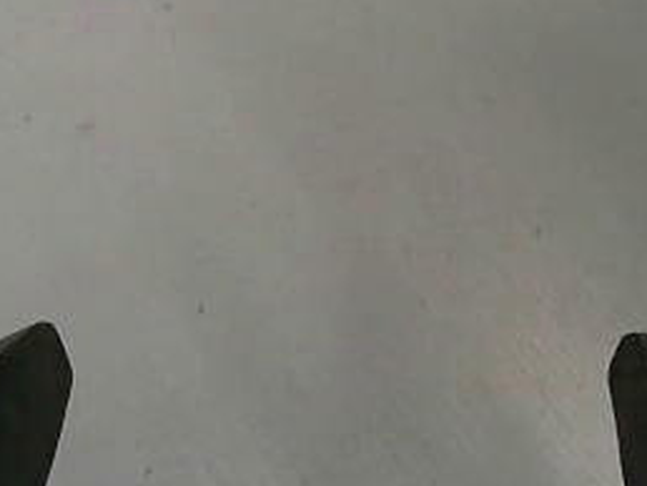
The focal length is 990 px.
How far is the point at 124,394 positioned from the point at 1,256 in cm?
5.7

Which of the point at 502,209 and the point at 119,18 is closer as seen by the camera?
the point at 502,209

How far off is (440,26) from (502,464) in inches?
5.10

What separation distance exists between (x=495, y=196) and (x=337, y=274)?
0.167 feet

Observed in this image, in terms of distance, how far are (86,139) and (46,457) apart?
0.17 m

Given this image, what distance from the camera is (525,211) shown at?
0.28 meters

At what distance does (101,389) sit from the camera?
0.29 m

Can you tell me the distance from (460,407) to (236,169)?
9.6 centimetres

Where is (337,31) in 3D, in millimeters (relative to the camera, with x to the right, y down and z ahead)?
(4, -64, 298)

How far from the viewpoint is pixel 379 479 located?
0.901 feet

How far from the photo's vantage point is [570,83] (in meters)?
0.28

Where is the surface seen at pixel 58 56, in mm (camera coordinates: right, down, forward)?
(-81, -58, 309)

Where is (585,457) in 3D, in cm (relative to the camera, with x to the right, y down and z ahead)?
(7.3, 5.9, 26.8)

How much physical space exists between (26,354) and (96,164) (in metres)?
0.17

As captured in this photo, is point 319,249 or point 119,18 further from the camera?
point 119,18

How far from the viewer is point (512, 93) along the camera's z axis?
287 millimetres

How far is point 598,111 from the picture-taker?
0.28 metres

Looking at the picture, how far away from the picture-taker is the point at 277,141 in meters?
0.29

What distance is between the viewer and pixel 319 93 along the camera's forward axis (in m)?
0.29

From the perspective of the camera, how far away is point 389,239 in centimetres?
28.5
